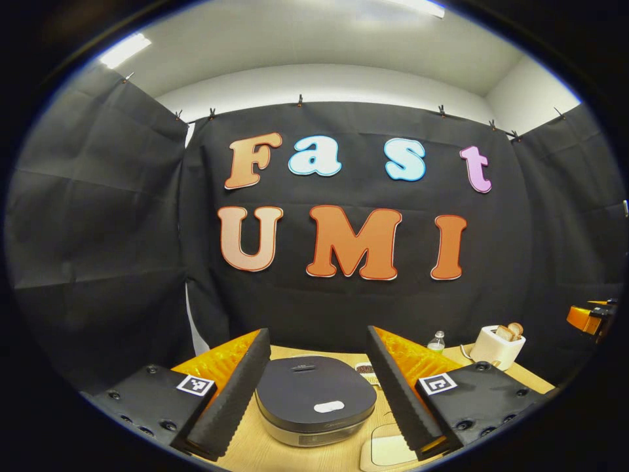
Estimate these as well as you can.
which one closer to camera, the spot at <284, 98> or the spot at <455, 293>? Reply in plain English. The spot at <455, 293> is in front.
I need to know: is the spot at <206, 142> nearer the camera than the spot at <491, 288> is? no
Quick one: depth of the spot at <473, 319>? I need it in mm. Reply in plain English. That's 704 mm.
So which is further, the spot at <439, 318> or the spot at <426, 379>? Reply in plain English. It's the spot at <439, 318>.
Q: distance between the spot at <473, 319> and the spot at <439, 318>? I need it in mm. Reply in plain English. Estimated: 204 mm.
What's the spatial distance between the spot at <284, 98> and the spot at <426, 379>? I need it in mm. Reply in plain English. Close to 1347 mm.
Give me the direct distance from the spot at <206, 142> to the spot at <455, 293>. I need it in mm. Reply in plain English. It's about 1533 mm.
